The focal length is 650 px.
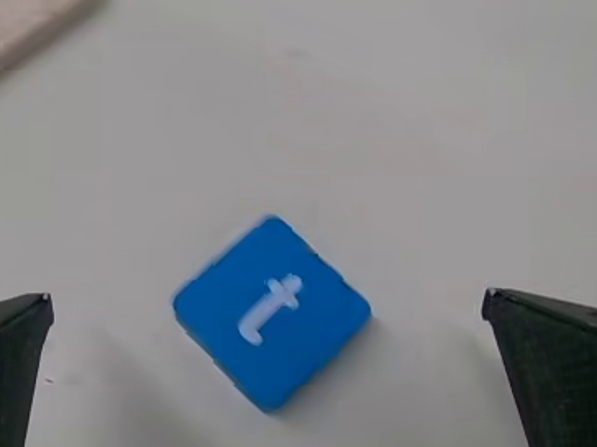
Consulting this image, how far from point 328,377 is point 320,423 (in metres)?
0.01

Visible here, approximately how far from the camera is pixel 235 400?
147mm

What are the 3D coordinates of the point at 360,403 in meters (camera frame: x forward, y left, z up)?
(0.149, -0.014, -0.041)

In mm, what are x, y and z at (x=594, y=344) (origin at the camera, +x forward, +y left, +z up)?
(81, -35, -14)

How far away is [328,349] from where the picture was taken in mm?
136

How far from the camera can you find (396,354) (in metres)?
0.15

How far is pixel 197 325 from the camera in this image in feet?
0.44

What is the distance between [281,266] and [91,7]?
0.11 metres

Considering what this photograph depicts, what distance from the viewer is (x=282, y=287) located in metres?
0.14

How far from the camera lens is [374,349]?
155mm

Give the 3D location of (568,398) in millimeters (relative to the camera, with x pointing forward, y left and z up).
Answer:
(85, -33, -22)

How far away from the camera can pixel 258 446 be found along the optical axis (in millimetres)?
143

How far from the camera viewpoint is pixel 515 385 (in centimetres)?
10.2

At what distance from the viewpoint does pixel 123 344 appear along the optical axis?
149 mm

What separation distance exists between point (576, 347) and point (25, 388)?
0.07 m

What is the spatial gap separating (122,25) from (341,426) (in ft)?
0.42
